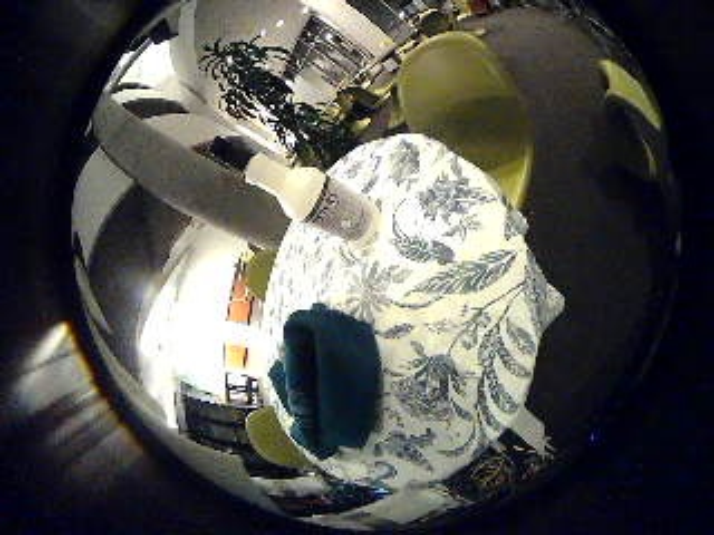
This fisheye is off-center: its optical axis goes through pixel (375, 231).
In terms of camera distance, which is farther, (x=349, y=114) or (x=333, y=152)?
(x=349, y=114)

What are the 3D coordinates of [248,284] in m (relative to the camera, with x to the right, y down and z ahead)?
(-1.049, 0.476, 1.091)

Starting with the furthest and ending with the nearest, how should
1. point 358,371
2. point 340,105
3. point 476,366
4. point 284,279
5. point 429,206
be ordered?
1. point 340,105
2. point 284,279
3. point 429,206
4. point 358,371
5. point 476,366

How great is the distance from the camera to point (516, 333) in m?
0.102

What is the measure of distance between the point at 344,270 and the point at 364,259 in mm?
56

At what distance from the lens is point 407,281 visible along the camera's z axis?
20.3 centimetres

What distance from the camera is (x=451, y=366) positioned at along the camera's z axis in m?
0.125

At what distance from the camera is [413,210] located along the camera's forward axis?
0.240 m

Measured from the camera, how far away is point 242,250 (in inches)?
153.73

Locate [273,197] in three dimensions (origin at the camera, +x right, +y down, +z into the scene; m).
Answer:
(-1.111, -0.285, 1.569)

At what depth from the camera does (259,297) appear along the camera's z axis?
1100 millimetres

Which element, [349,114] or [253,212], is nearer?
[253,212]

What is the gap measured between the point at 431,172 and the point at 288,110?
185.1 centimetres

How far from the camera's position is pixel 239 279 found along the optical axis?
4.054 m

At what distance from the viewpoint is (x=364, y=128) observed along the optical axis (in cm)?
241.1

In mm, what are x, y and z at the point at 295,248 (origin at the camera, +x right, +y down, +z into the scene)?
(-301, 85, 562)

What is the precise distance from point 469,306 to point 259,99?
211.2cm

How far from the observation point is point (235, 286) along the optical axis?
3912mm

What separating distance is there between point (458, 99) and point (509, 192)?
0.326 metres

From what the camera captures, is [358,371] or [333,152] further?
[333,152]

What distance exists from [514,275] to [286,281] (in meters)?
0.611

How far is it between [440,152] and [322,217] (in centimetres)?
20.2

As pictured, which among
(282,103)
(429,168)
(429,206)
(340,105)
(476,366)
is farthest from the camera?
(340,105)
